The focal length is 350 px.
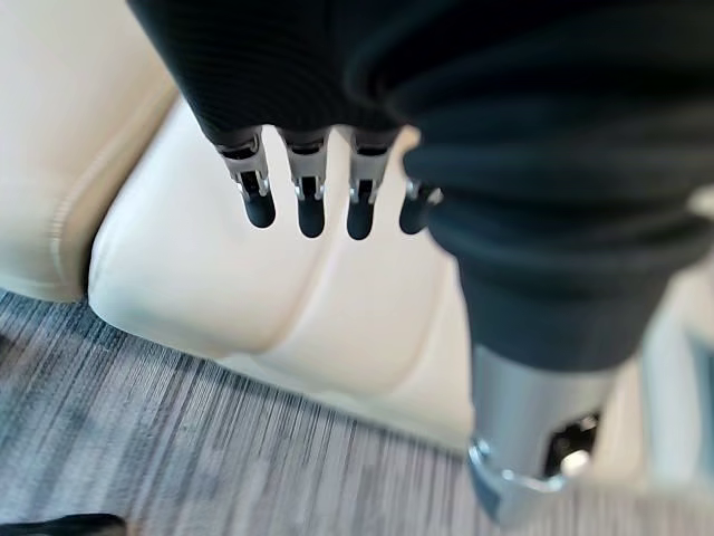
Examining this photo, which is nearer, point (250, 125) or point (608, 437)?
point (250, 125)

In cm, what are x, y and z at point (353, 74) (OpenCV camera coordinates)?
(-0.2, -3.7, 6.1)

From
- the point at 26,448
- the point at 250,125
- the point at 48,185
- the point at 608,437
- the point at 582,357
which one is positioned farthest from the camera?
the point at 608,437

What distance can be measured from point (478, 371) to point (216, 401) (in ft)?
2.124

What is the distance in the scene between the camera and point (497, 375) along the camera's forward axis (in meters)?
0.066

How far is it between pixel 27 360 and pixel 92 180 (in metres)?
0.359

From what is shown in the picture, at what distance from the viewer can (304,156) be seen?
0.133 metres

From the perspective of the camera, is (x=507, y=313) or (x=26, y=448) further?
(x=26, y=448)

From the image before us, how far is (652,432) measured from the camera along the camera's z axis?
748 mm

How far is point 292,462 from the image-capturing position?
0.672 meters

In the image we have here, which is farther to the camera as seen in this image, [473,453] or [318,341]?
[318,341]

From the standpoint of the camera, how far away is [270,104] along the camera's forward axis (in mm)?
76

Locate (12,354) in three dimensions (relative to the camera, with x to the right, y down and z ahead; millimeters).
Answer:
(-507, 96, 500)

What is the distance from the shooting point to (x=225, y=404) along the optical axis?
0.629 meters

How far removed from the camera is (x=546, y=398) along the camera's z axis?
0.202 ft

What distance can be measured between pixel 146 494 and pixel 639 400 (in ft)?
3.049

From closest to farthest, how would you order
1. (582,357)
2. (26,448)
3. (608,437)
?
1. (582,357)
2. (26,448)
3. (608,437)

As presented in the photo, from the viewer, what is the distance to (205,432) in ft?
1.979

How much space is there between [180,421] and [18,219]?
395 millimetres

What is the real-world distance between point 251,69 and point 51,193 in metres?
0.365

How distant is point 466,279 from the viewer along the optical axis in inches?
2.58

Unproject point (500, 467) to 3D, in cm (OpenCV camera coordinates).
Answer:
(2.7, 3.6, 7.1)

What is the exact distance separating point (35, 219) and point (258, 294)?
0.206 metres
